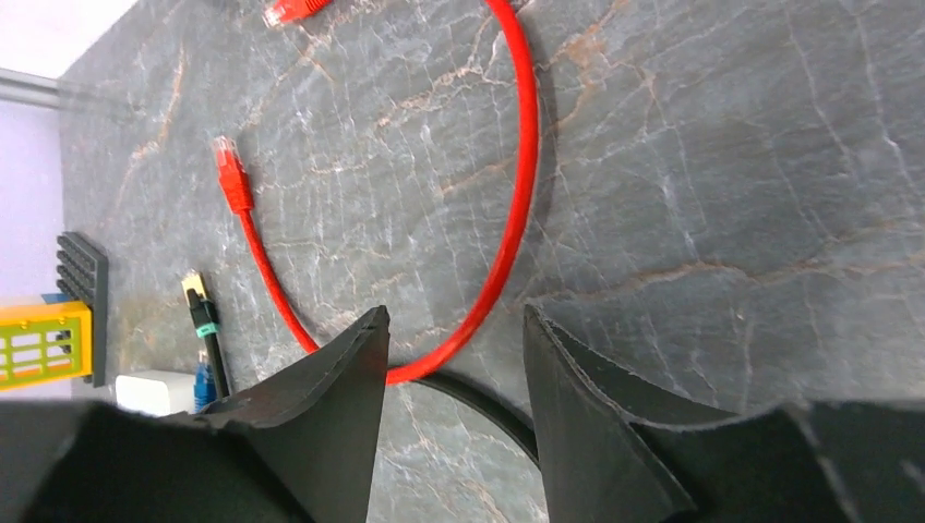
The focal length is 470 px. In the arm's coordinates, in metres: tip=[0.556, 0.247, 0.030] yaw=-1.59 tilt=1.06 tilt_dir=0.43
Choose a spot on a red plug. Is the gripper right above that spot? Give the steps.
Red plug: pixel (232, 177)
Where the gripper would land: (484, 313)
Error right in the picture ≈ -0.166 m
Error up in the picture ≈ 0.067 m
Picture right, in the arm's axes = (cos(yaw), sin(yaw)) = (cos(-1.59), sin(-1.59)) = (-0.019, -1.000)
Picture up, in the arm's axes = (-sin(yaw), cos(yaw)) = (1.000, -0.019)
Move = error right × picture right + error up × picture up = -0.166 × (-0.019, -1.000) + 0.067 × (1.000, -0.019) = (0.070, 0.165) m
Goal = tip + move = (0.556, 0.247) + (0.070, 0.165) = (0.626, 0.412) m
Length of the move = √(0.070² + 0.165²) = 0.179 m
Lined up (within 0.02 m)? 0.179 ≥ 0.02, so no
